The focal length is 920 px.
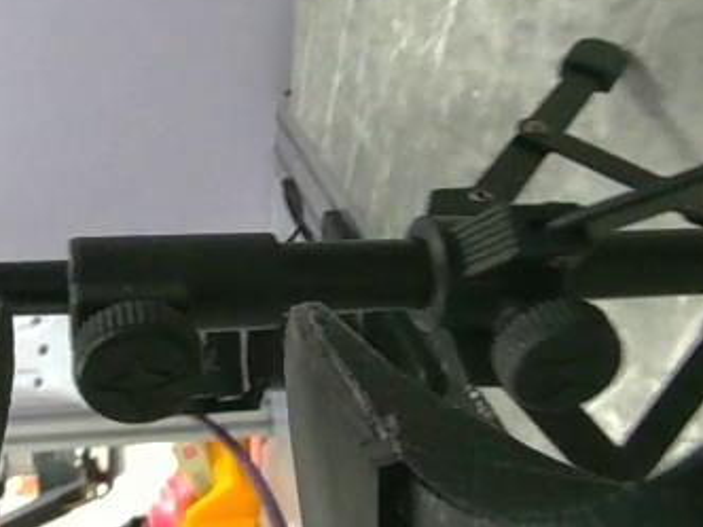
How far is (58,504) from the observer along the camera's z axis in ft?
4.838

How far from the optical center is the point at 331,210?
0.608 m

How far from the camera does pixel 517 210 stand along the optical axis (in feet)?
0.594

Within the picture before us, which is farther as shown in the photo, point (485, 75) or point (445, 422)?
point (485, 75)

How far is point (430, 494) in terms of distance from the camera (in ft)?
0.228

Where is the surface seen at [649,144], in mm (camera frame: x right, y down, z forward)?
(83, -34, 279)

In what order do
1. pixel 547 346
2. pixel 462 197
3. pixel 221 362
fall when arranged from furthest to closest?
pixel 221 362, pixel 462 197, pixel 547 346

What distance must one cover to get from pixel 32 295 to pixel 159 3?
1.902 ft

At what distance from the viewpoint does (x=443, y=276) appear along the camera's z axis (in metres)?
0.182

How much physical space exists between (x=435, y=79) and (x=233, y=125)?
1.163 feet

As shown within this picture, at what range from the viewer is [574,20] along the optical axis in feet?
1.027

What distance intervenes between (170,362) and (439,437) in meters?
0.077

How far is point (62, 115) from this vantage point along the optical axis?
2.350 feet

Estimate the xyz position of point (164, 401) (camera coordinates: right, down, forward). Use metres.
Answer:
(-0.033, 0.024, 0.160)

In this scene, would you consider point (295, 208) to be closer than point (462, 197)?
No

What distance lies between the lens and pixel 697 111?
0.844ft

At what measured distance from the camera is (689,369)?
0.708ft

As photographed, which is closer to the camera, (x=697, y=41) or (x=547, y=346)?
(x=547, y=346)

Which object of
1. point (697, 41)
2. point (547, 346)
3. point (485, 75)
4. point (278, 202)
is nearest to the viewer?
point (547, 346)

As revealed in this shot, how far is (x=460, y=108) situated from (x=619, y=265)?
22.9 centimetres

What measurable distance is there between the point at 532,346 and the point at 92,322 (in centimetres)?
7.9

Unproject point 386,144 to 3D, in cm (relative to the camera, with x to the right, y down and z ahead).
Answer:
(1.7, -6.5, 51.2)
